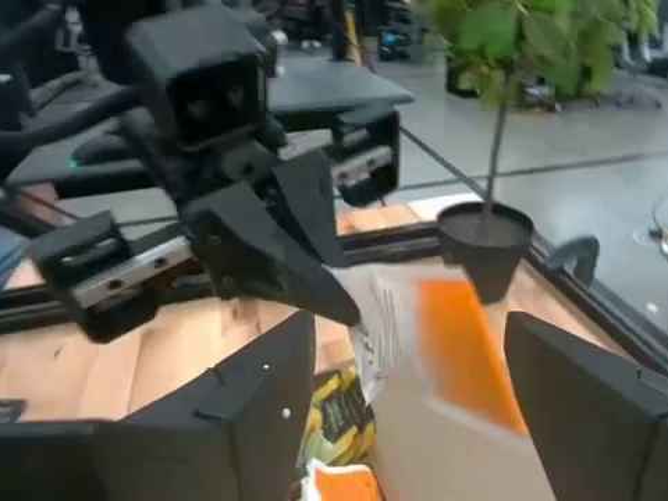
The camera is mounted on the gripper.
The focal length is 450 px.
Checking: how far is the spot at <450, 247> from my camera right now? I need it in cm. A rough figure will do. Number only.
53
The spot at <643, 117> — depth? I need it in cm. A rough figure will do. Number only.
404
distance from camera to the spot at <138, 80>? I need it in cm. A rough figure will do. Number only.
20
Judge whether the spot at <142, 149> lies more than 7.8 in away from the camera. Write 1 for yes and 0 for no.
1
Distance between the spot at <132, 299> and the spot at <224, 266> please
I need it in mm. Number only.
44
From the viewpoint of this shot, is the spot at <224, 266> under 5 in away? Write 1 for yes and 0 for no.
0
